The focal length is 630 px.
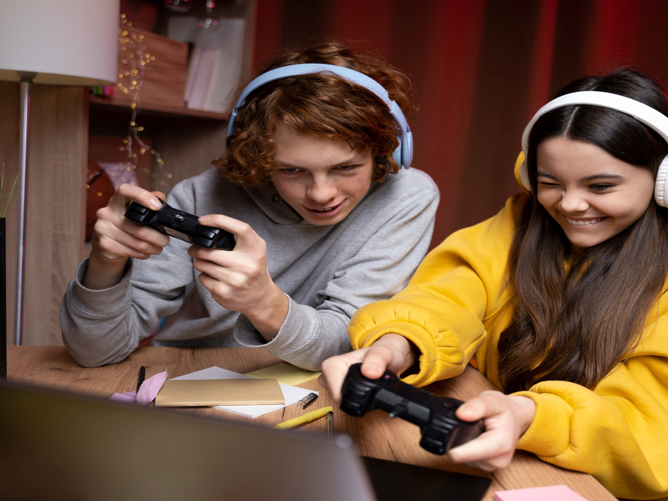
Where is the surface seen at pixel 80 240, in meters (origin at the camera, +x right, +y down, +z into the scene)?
(-0.71, -0.03, 1.79)

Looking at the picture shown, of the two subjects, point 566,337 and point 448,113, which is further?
point 448,113

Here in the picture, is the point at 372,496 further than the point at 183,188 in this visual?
No

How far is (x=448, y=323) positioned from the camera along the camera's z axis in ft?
3.07

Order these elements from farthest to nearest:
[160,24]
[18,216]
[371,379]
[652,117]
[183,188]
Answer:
[160,24]
[18,216]
[183,188]
[652,117]
[371,379]

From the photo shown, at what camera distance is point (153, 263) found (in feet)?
4.02

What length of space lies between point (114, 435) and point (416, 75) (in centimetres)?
237

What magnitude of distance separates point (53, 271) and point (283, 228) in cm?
83

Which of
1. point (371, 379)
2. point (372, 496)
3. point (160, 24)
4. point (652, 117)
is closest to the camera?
point (372, 496)

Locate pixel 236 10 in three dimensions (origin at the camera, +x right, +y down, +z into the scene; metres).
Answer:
(-0.35, -0.86, 2.26)

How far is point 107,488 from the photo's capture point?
0.49 meters

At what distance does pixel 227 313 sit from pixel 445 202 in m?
1.60

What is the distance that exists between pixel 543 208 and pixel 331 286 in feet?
1.36

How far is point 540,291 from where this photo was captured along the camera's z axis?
1056 mm

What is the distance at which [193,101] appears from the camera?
2267mm

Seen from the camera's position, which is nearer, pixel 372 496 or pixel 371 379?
pixel 372 496

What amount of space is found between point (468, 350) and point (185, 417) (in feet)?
2.18

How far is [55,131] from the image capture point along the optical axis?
5.69 feet

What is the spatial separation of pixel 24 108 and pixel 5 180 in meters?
0.27

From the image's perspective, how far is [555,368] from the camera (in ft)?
3.19

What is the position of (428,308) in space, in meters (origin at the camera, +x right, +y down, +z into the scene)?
(0.14, 0.09, 0.94)

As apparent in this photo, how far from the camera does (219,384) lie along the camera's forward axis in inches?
36.2

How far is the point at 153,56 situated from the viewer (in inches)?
80.1
